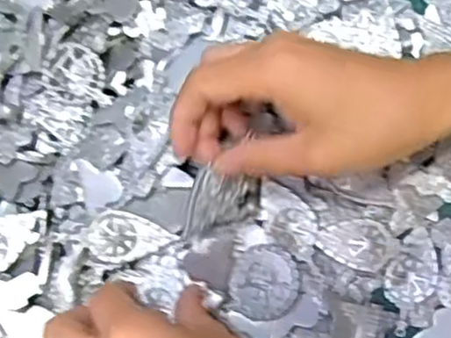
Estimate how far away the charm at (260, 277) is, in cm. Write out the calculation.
Endpoints: (264, 244), (264, 320)
Actual size ~ 3.9 cm
Apparent size = 320 - 244 = 76 px
Focal length ~ 700 px
Distance = focal length * actual size / apparent size = 700 * 3.9 / 76 = 35.9 cm
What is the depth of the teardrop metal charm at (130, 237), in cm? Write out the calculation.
Endpoints: (82, 239), (178, 237)
Actual size ~ 4.9 cm
Apparent size = sqrt((178 - 82)**2 + (239 - 237)**2) = 96 px
Distance = focal length * actual size / apparent size = 700 * 4.9 / 96 = 35.7 cm
